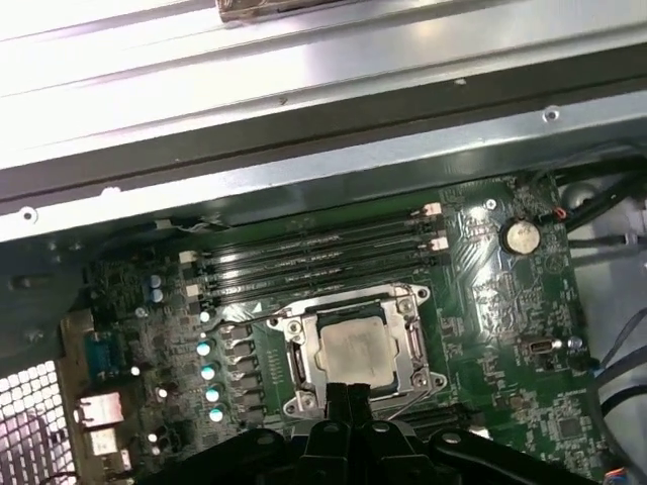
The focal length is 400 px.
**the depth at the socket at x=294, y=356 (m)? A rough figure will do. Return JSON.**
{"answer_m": 0.25}

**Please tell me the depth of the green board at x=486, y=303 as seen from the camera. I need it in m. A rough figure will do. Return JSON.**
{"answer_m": 0.25}

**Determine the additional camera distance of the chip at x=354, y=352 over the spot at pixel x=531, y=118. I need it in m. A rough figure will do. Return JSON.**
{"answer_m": 0.14}

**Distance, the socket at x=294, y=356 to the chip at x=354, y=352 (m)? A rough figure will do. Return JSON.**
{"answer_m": 0.04}

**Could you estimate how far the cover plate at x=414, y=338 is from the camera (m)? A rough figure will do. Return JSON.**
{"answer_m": 0.24}

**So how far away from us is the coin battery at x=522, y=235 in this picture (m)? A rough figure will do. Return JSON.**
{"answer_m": 0.24}

